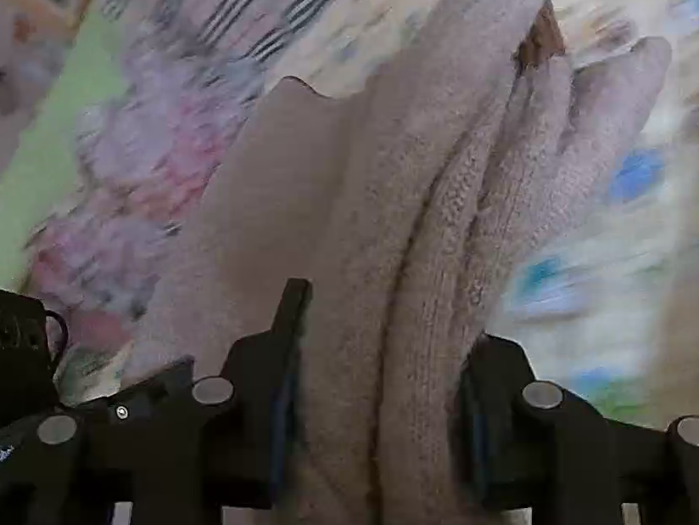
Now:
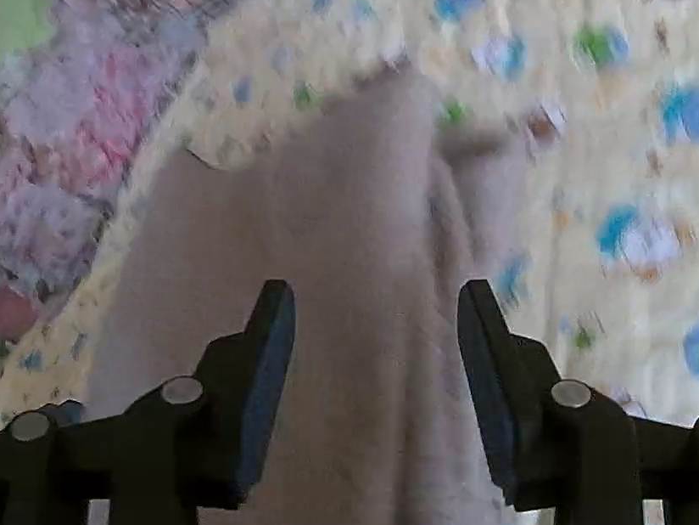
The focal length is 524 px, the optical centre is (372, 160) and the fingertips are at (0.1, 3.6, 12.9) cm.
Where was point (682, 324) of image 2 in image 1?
[577, 367]
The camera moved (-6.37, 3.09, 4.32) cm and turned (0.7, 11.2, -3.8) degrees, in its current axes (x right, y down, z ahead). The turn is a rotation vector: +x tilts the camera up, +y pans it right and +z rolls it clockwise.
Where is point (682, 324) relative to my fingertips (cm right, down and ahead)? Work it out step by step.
Same point in image 1: (577, 367)
Lens distortion: too large to triangulate
Estimated depth ≈ 13.9 cm
Right of the camera ≈ 9.8 cm
Down from the camera ≈ 5.2 cm
From the fingertips = (right, down, depth) - fingertips = (9.8, 5.2, 13.9) - (0.1, 3.6, 12.9) = (9.7, 1.6, 1.0) cm
Is that point where the fingertips would close? no
